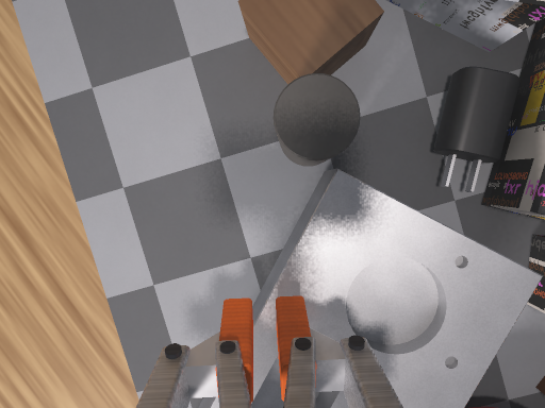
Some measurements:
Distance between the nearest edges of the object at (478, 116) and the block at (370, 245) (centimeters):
2
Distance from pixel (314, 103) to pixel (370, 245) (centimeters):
6
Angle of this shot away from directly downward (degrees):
5
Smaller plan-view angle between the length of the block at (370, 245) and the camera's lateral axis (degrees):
62
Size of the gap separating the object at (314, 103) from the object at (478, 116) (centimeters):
5
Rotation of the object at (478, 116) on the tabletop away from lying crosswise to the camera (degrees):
78
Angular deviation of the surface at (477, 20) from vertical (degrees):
0
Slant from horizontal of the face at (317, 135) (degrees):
0
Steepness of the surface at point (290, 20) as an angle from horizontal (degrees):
0
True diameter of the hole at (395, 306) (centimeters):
4
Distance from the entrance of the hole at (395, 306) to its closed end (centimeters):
1
